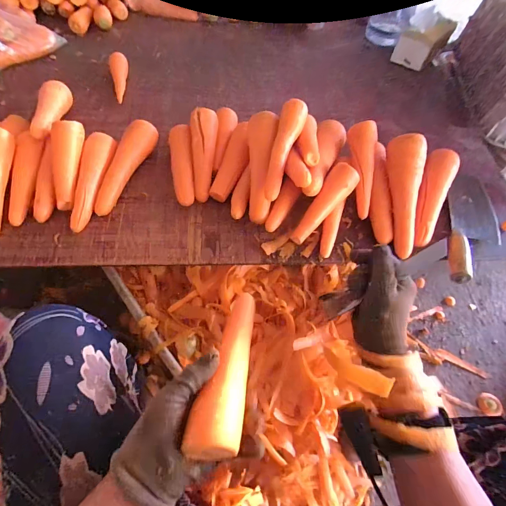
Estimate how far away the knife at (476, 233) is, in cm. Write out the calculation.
Opposite edges: (462, 174), (463, 281)
Actual size parallel to the image plane: about 19.1 cm
Apparent size = sqrt((463 - 462)^2 + (281 - 174)^2) = 107 px
Focal length: about 310 px
Depth = focal length * actual size / apparent size = 310 * 19.1 / 107 = 55.3 cm
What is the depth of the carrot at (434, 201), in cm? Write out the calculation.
Opposite edges: (446, 148), (422, 247)
Actual size parallel to the image plane: about 18.2 cm
Apparent size = sqrt((446 - 422)^2 + (247 - 148)^2) = 102 px
Depth = focal length * actual size / apparent size = 310 * 18.2 / 102 = 55.3 cm
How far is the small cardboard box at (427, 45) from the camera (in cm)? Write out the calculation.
Opposite edges: (443, 19), (406, 68)
Actual size parallel to the image plane: about 16.1 cm
Apparent size = sqrt((443 - 406)^2 + (68 - 19)^2) = 61 px
Depth = focal length * actual size / apparent size = 310 * 16.1 / 61 = 81.8 cm
